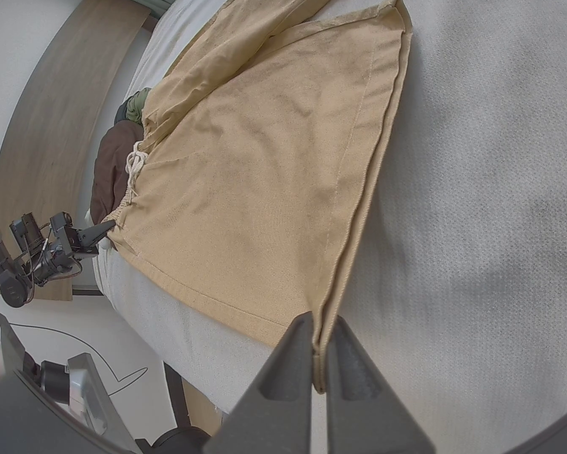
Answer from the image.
**So how much further back is point (172, 276) than point (419, 324), then?**
Relative to the camera, point (172, 276) is deeper than point (419, 324) by 137 millimetres.

**So how much further back is point (314, 230) than point (428, 198), then?**
Relative to the camera, point (314, 230) is deeper than point (428, 198) by 31 millimetres.

**So how much further back is point (231, 359) than point (399, 202), then?**
Relative to the camera, point (231, 359) is deeper than point (399, 202) by 86 millimetres.

